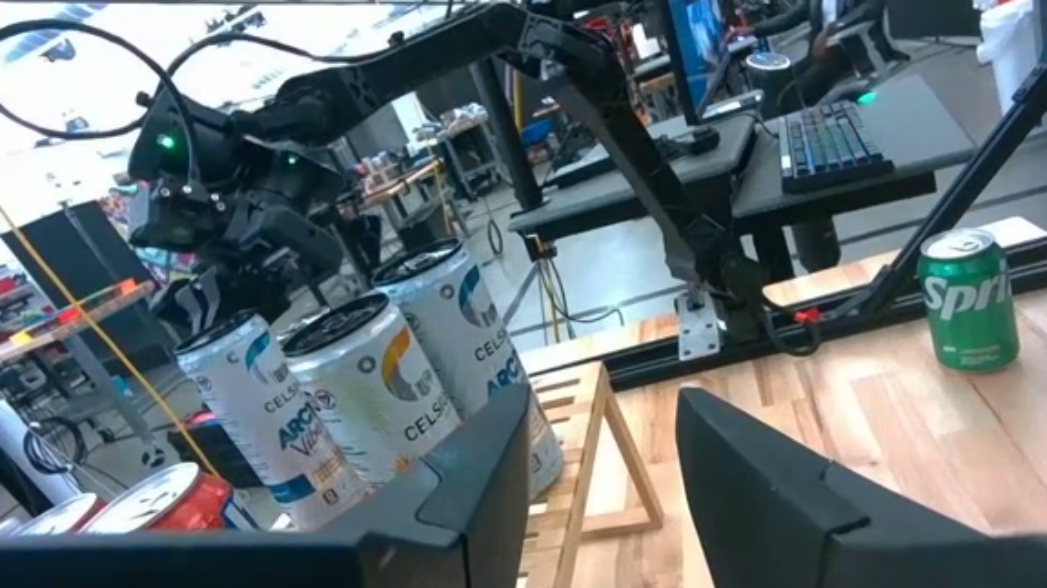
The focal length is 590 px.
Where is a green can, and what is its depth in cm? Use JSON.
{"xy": [965, 277], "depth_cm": 50.0}
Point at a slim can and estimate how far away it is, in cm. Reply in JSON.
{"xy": [357, 363], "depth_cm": 25.7}
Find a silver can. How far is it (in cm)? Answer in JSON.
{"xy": [430, 277], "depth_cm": 30.4}
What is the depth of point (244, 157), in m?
0.474
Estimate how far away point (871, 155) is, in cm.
90.2
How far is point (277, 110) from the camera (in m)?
0.456
